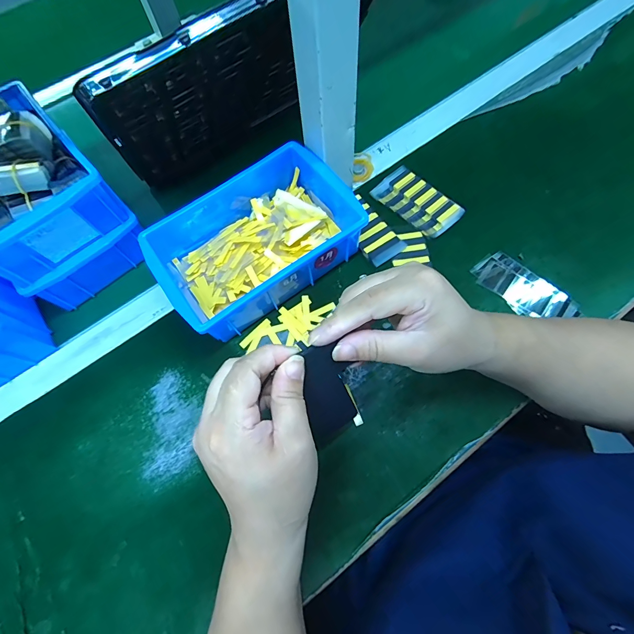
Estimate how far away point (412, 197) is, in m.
0.39
